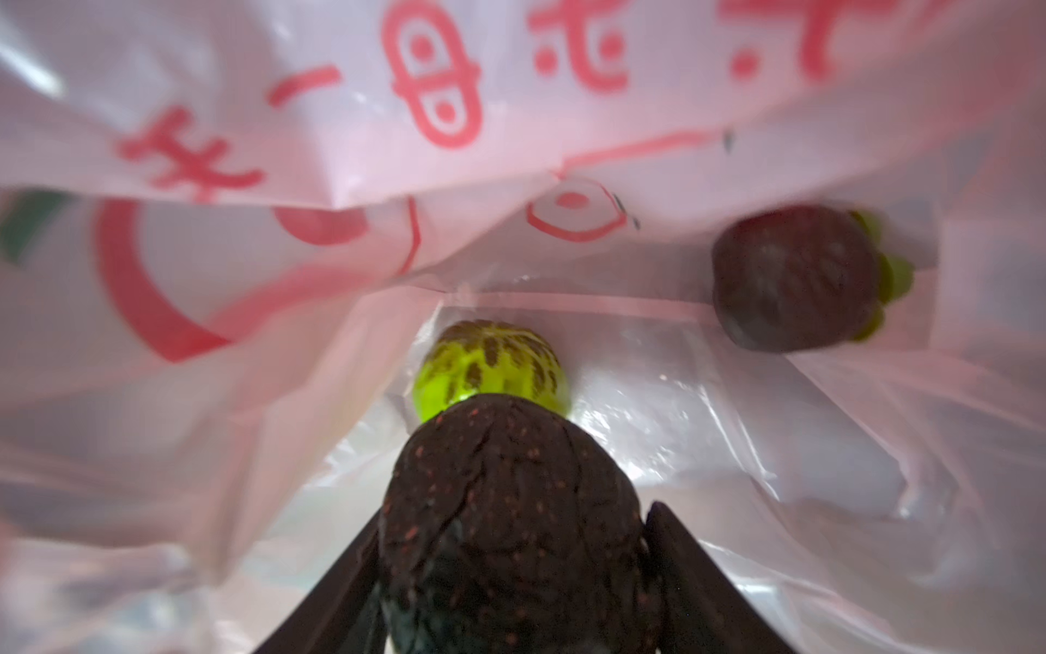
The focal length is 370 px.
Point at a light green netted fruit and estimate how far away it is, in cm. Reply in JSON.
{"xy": [489, 368], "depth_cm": 15.6}
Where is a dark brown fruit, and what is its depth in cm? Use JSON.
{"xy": [510, 497], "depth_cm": 6.6}
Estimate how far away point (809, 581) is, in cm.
17.6
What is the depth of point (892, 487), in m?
0.17
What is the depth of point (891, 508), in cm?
16.9
